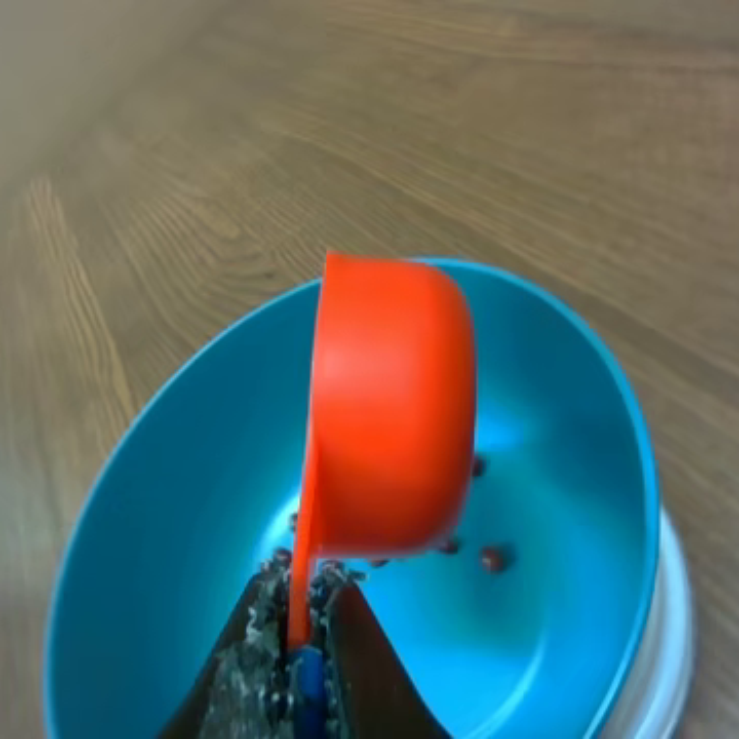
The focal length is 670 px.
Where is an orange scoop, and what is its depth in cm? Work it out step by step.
Position in the image: (393, 393)
Opposite edges: (307, 450), (469, 466)
Span in pixels = sqrt((469 - 307)**2 + (466 - 450)**2) = 163 px
Physical span ~ 2.9 cm
Depth = focal length * physical span / span in pixels = 670 * 2.9 / 163 = 11.9 cm
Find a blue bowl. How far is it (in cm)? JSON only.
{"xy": [516, 639], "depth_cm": 18.2}
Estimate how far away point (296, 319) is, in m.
0.227
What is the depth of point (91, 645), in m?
0.192
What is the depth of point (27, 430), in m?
0.470
